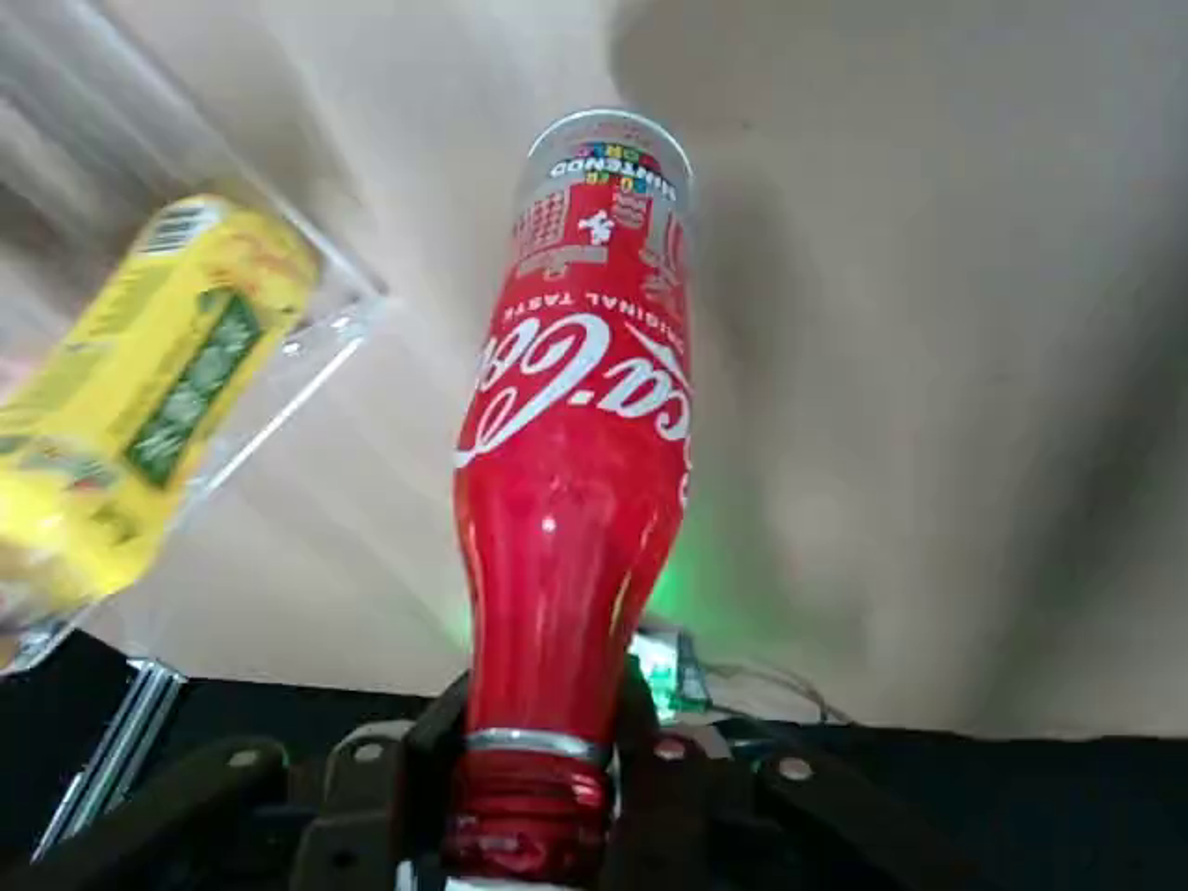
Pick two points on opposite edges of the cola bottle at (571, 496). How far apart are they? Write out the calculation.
Physical size ≈ 4.7 cm
Edges: (454, 482), (683, 511)
Size in pixels = √((683 − 454)² + (511 − 482)²) = 231 px
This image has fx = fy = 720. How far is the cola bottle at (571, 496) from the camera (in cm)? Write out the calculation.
Depth = focal length × physical size / size in pixels = 720 × 4.7 / 231 = 14.6 cm
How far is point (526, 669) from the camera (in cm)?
12.2
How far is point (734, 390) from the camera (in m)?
0.386
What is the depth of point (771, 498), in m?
0.455
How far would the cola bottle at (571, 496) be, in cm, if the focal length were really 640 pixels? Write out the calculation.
Depth = focal length × physical size / size in pixels = 640 × 4.7 / 231 = 13.0 cm
